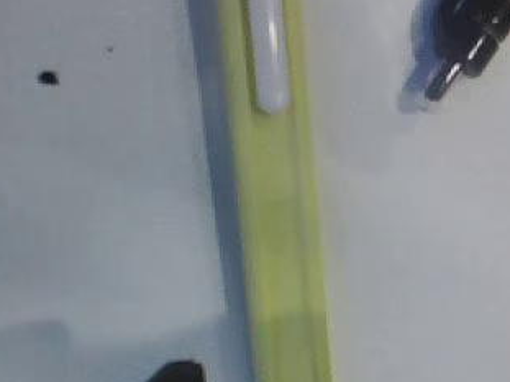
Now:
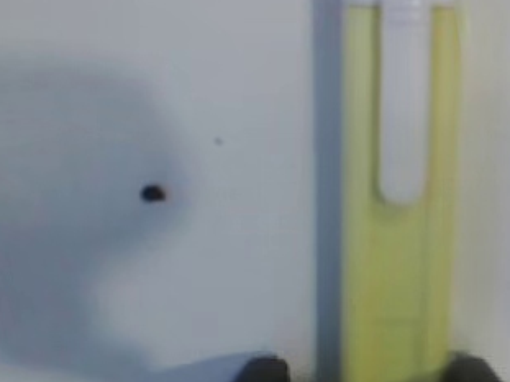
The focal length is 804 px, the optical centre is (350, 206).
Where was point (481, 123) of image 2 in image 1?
[304, 75]
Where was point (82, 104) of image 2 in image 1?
out of view
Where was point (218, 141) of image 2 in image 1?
[109, 47]
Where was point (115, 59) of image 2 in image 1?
out of view
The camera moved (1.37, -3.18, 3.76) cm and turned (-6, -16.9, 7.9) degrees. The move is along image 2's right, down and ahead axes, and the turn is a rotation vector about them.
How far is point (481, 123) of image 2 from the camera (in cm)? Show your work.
Match in image 1: (304, 75)
Lens distortion: small
With the camera's turn undone = (304, 75) rotated by (6, 16.9, -7.9) degrees = (521, -27)
Shift in y = -27 - 123 = -150 px
Pixels from centre = -27 - 206 = -233 px
Depth = (focal length * move down - pixels from centre * move ahead) / shift = (804 * (-3.18) - (-233) * 3.76) / (-150) = (-2556.72 - (-876.08)) / (-150) = -1680.64 / (-150) = 11.2 cm
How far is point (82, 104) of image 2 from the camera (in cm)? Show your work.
Match in image 1: out of view, so can't triangulate
Depth by eye ≈ 10.9 cm
